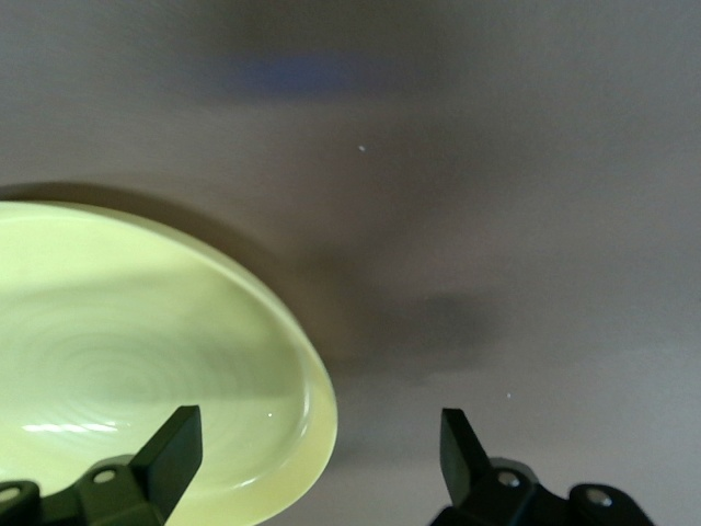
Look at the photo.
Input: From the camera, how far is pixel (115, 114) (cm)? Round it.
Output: 12 cm
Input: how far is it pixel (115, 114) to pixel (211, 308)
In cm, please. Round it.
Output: 7 cm
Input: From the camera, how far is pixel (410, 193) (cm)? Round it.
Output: 14 cm
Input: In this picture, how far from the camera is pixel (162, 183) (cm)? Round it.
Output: 14 cm
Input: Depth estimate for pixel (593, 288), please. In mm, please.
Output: 165 mm
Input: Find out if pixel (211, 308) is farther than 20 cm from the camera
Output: no
